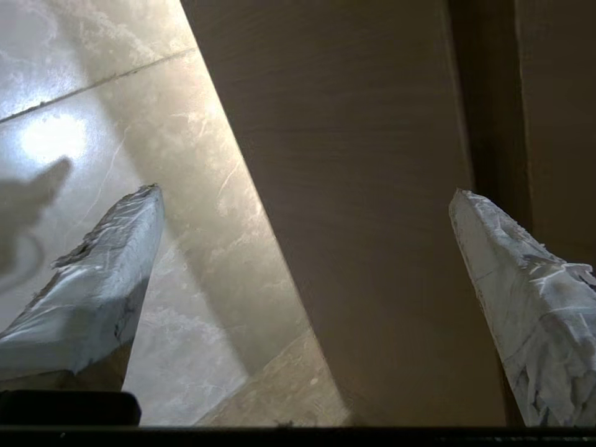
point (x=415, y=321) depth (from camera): 33.5 cm
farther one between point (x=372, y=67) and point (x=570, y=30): Point (x=372, y=67)
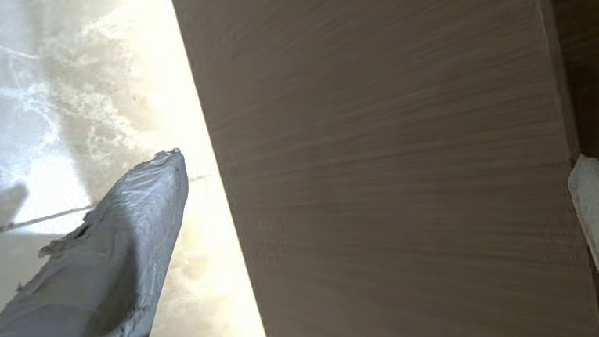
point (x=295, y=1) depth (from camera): 21.6 cm
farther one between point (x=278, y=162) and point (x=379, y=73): Point (x=278, y=162)
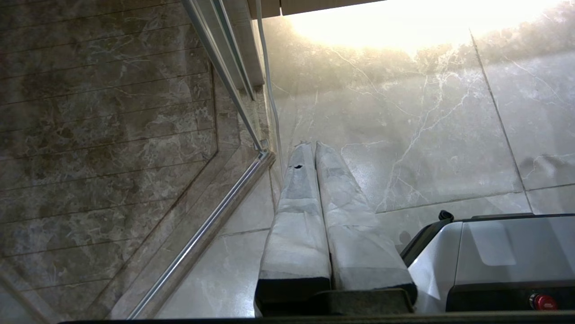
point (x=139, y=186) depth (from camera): 68.5 cm
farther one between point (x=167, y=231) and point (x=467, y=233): Point (x=167, y=231)
